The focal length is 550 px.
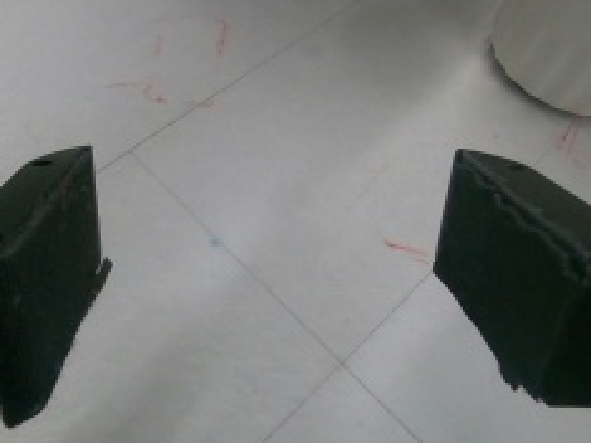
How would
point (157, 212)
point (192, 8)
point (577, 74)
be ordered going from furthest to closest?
point (192, 8) → point (577, 74) → point (157, 212)

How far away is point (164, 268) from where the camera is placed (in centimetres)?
15.4

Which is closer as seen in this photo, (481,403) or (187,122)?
(481,403)

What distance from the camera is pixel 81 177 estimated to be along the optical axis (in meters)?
0.102

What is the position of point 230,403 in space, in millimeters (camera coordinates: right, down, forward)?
(-17, 47, 138)

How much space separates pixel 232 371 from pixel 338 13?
146mm

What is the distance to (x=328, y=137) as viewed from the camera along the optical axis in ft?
0.617

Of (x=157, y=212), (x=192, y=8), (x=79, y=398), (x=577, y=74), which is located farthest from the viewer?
(x=192, y=8)

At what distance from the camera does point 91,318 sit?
5.63 inches

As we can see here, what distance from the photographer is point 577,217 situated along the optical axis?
0.085 meters

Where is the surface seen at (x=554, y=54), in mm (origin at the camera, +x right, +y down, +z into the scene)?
(82, -54, 187)

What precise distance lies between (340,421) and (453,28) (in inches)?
6.29

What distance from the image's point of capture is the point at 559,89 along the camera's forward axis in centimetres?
19.4

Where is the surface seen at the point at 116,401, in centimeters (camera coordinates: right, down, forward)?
(-4.6, 4.6, 13.4)

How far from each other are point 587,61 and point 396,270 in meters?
0.090

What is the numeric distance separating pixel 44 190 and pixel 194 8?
0.469 ft

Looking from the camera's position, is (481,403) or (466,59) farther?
(466,59)

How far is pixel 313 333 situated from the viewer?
15.2cm

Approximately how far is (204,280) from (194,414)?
0.037m

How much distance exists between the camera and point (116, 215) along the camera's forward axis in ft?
0.525

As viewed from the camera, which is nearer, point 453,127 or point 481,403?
point 481,403

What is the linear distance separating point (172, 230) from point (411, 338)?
0.075m

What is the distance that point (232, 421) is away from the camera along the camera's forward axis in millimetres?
136
